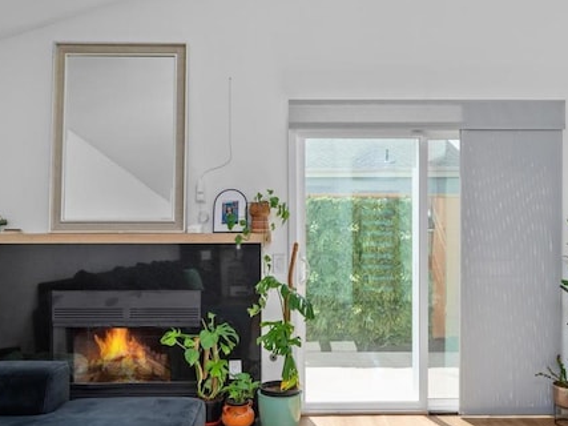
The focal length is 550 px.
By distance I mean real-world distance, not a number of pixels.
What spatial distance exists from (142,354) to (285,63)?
6.98 feet

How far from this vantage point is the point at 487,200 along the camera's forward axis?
3.64m

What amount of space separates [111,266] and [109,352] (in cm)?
57

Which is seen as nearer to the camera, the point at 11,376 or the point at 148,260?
the point at 11,376

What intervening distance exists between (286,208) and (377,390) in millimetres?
1386

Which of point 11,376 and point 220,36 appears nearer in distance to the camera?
point 11,376

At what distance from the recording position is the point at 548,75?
367 centimetres

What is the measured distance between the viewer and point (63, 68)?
3.67 meters

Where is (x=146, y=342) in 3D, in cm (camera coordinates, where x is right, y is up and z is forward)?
(-90, -85, 363)

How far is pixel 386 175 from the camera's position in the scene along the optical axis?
3771mm

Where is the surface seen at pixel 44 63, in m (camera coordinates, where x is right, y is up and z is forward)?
(-1.55, 0.97, 3.69)

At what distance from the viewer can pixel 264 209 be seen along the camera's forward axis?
11.5 feet

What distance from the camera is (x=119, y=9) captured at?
3709mm

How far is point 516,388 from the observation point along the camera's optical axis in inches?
141

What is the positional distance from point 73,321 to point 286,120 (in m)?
1.88

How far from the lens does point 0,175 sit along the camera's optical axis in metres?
3.65

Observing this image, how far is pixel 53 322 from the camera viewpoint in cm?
355

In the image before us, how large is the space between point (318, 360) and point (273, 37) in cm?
216

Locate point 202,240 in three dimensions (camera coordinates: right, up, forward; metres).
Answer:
(-0.50, -0.17, 3.46)

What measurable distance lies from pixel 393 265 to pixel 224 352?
1.27 m
